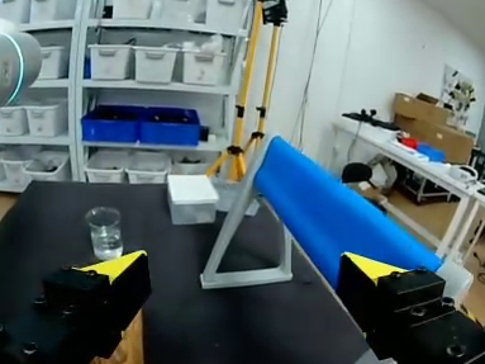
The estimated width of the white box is 0.11 metres.
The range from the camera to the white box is 0.57 metres.
